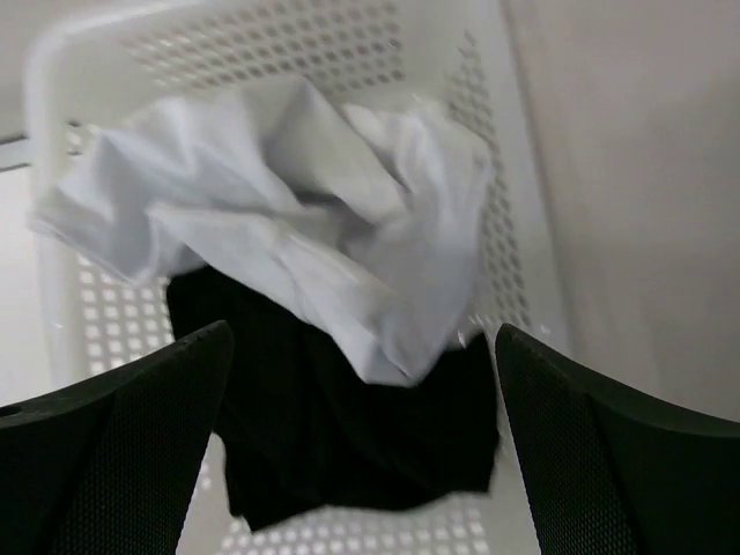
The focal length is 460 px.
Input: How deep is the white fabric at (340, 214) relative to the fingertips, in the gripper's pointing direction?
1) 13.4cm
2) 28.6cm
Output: 1
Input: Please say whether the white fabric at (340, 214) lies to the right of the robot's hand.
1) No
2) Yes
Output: 1
